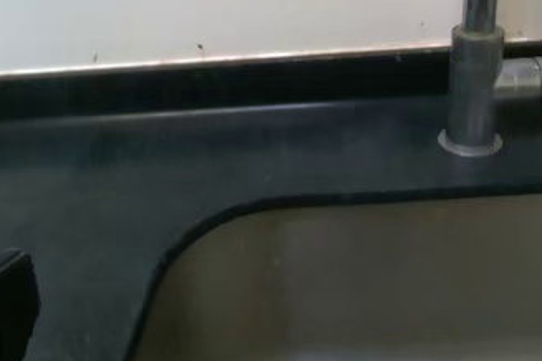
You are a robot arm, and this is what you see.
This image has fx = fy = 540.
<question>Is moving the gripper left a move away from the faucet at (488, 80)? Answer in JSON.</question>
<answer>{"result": true}</answer>
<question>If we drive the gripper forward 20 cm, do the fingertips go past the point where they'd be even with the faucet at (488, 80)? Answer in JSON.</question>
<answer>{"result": false}</answer>
